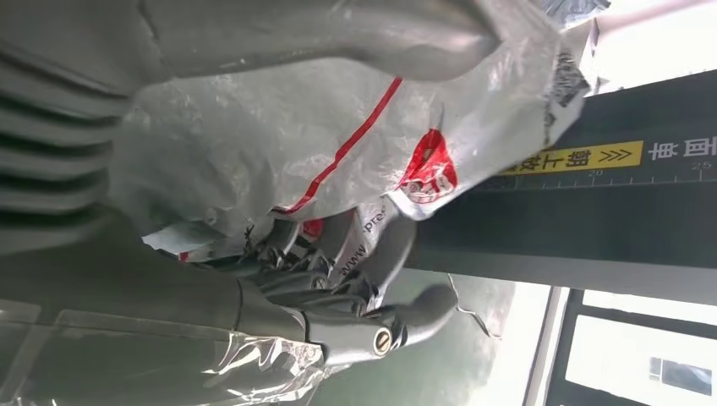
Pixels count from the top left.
the spot at pixel (560, 149) distance from lens (millimeters) ... 216
